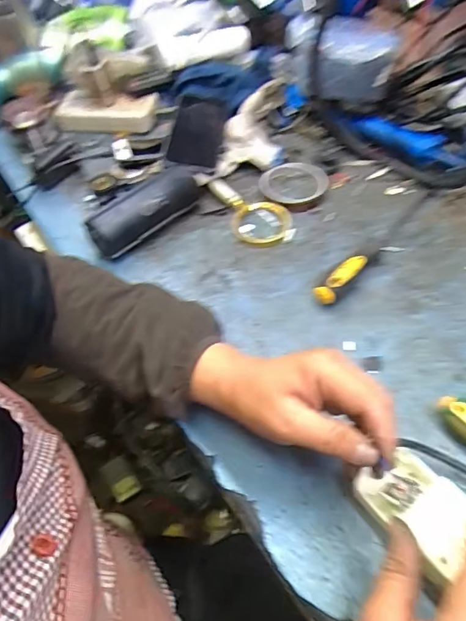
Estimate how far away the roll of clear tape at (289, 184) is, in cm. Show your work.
Opposite edges: (258, 183), (329, 183)
Physical size parallel to the image plane ~ 9.8 cm
Size in pixels = 329 - 258 = 71 px
Focal length ~ 480 px
Depth = focal length * physical size / size in pixels = 480 * 9.8 / 71 = 66.3 cm
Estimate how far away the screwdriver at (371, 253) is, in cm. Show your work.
Opposite edges: (429, 189), (320, 305)
Physical size parallel to the image plane ~ 19.1 cm
Size in pixels = sqrt((429 - 320)**2 + (305 - 189)**2) = 159 px
Depth = focal length * physical size / size in pixels = 480 * 19.1 / 159 = 57.7 cm
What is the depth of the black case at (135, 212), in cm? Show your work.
Opposite edges: (93, 243), (193, 176)
Physical size parallel to the image plane ~ 15.2 cm
Size in pixels = sqrt((193 - 93)**2 + (243 - 176)**2) = 120 px
Depth = focal length * physical size / size in pixels = 480 * 15.2 / 120 = 60.8 cm
